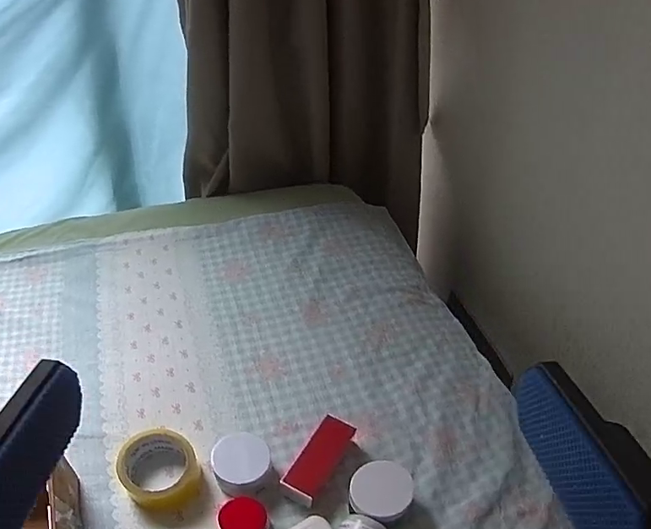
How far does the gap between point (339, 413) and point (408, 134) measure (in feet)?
1.856

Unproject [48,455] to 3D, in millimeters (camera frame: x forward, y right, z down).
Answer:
(90, -56, 40)

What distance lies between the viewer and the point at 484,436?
57.9cm

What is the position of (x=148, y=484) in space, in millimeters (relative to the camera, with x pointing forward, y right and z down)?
(530, -197, 255)

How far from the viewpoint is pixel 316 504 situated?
52.2 cm

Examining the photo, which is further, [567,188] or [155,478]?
[567,188]

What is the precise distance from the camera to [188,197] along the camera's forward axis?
1.031 metres

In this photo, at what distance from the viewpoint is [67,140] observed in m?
1.004

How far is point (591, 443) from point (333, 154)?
38.43 inches

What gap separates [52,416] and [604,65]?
2.056ft

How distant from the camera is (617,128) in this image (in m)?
0.523

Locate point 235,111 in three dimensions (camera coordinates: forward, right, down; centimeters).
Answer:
(87.8, -15.8, -26.9)

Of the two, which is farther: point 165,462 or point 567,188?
point 567,188

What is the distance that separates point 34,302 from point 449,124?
77.1 centimetres

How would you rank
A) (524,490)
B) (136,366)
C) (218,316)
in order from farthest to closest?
(218,316) → (136,366) → (524,490)

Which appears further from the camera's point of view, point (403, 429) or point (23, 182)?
point (23, 182)

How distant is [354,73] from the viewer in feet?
3.009

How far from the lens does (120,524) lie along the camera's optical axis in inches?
19.23

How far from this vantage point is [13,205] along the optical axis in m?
1.029

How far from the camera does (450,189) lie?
949mm

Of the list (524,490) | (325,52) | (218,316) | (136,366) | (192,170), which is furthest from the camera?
(192,170)

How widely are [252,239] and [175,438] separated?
40.0 centimetres

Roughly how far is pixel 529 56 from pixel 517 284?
1.161 feet
